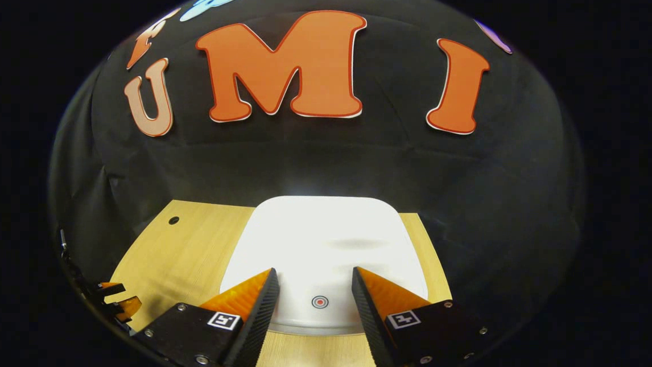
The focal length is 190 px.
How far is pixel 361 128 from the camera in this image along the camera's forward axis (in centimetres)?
36.8

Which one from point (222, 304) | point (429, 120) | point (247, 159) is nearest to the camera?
point (222, 304)

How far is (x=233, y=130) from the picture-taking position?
0.378m

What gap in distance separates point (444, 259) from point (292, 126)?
0.799 m

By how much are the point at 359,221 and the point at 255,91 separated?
331 mm

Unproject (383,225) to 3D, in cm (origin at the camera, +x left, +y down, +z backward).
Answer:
(-7.5, 6.0, -22.0)

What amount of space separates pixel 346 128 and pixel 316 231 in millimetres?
262

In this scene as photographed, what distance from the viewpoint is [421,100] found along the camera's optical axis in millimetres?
306

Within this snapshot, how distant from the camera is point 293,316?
0.110 m

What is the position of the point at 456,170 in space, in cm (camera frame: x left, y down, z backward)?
(-37.6, -5.0, -42.8)

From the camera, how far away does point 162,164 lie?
47.1 centimetres

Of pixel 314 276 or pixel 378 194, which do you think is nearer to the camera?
pixel 314 276

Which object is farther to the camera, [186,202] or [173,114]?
[186,202]

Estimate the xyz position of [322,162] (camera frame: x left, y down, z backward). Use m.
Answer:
(0.009, -0.059, -0.445)

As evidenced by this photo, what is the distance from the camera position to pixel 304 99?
1.044 feet

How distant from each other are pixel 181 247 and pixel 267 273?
0.557 metres

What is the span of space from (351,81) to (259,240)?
1.095 ft

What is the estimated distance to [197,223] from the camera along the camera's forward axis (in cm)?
54.8

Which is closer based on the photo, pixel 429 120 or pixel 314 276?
pixel 314 276

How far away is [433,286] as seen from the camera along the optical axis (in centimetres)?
34.5

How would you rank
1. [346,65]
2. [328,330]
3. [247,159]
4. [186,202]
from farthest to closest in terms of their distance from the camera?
[186,202] → [247,159] → [346,65] → [328,330]

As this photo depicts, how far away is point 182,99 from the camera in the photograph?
297 mm

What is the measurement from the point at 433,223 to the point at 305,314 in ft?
2.156
